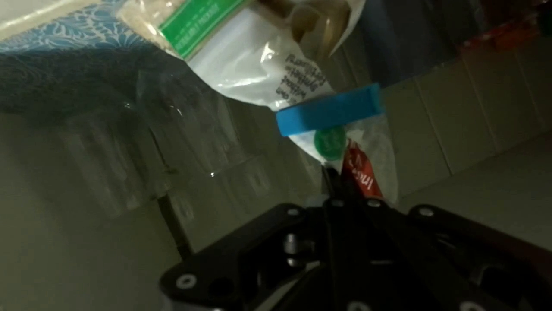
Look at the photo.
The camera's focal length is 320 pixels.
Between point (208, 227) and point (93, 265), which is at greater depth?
point (208, 227)
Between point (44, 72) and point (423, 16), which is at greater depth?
point (423, 16)
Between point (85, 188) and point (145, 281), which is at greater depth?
point (145, 281)
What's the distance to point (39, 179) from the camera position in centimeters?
about 24.5 centimeters
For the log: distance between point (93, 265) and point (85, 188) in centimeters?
about 7.8 centimeters
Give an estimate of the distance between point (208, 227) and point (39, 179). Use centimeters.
about 23.3 centimeters
